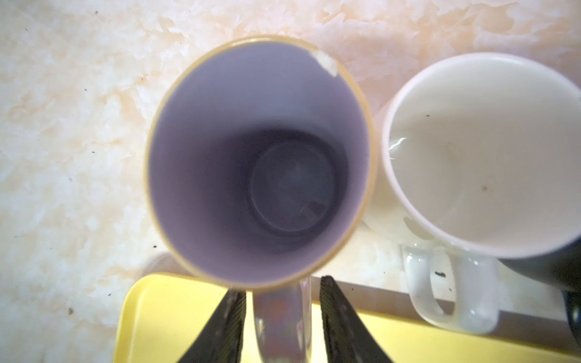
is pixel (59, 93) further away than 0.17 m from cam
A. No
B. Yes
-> B. Yes
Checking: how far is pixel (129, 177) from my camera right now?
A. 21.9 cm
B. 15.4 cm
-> A. 21.9 cm
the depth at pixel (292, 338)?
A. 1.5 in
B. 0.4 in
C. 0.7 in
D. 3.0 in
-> D. 3.0 in
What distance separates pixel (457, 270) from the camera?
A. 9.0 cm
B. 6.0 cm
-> A. 9.0 cm
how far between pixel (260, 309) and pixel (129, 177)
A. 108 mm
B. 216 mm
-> B. 216 mm
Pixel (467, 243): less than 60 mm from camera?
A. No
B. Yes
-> A. No
